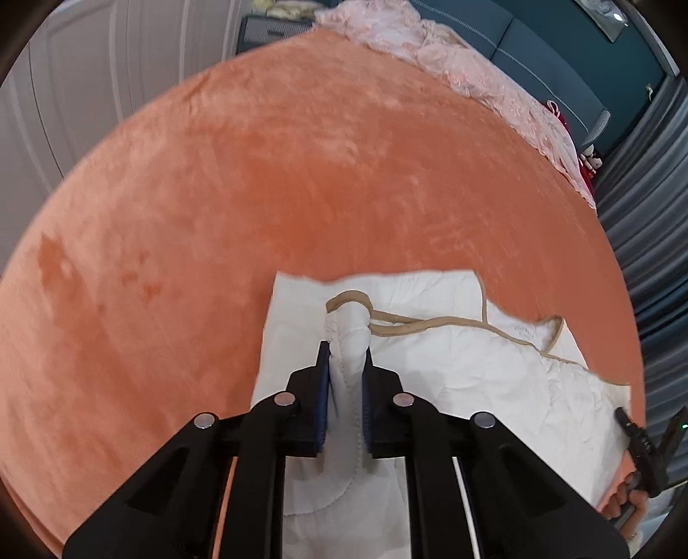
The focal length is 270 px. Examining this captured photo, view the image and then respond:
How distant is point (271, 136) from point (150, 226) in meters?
0.188

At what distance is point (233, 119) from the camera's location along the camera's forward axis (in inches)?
11.34

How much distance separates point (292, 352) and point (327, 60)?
72.2 cm

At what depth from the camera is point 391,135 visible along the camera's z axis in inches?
15.58

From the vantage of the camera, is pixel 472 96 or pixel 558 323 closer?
pixel 558 323

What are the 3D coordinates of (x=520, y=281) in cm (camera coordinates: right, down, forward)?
(26.8, 0.4, 33.7)

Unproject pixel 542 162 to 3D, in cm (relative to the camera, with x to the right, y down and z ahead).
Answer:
(85.9, -50.5, 82.6)

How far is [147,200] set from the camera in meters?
0.196

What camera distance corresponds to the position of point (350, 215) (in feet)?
0.898

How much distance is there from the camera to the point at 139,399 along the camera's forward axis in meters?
0.129

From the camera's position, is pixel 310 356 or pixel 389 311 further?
pixel 389 311

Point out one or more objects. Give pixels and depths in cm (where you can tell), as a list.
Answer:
- orange bedspread (300, 171): 27.9 cm
- nightstand (275, 25)
- cream quilted garment (493, 373): 21.0 cm
- pink blanket (464, 73): 79.8 cm

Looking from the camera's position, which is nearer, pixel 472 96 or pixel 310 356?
pixel 310 356

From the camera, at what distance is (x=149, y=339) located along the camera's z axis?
0.151 meters

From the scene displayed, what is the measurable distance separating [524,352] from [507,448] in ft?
0.792

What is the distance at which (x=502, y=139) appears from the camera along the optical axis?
27.18 inches

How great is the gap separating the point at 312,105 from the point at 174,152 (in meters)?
0.239

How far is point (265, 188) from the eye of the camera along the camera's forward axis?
0.826ft
